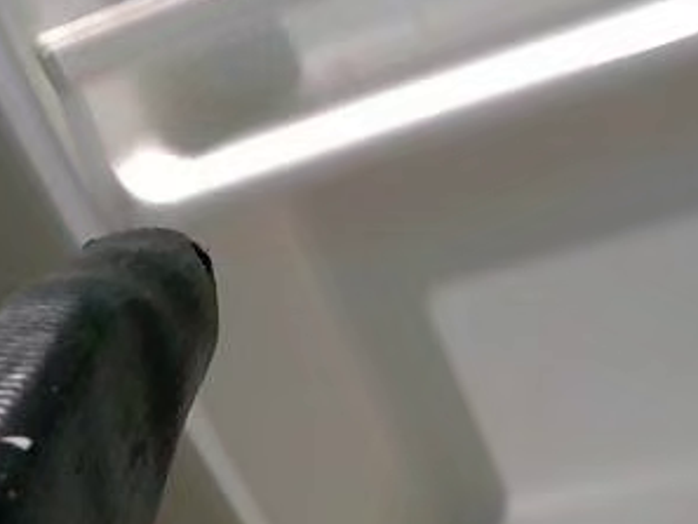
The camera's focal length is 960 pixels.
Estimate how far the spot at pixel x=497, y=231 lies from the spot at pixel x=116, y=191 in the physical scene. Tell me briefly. The spot at pixel x=116, y=191 and the spot at pixel x=497, y=231 are 5 in apart.
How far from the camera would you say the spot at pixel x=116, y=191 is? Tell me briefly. Looking through the camera, the spot at pixel x=116, y=191 is about 11 in away.
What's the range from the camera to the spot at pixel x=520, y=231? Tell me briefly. Measured from the camera, the spot at pixel x=520, y=231 is 13 in away.
